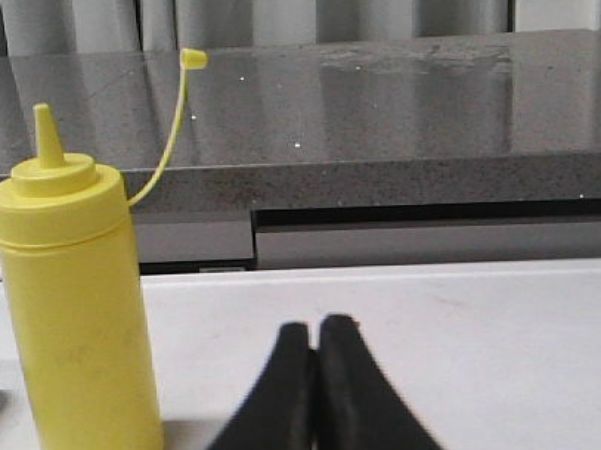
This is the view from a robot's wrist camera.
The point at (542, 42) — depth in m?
1.016
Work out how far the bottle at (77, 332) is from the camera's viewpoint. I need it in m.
0.353
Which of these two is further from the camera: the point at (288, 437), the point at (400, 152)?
point at (400, 152)
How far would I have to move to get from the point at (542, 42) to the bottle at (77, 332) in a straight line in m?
0.860
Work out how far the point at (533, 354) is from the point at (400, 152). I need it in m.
0.194
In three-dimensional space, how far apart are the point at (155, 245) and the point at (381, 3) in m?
0.699
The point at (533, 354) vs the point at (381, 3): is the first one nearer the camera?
yes
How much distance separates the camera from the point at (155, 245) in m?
0.631
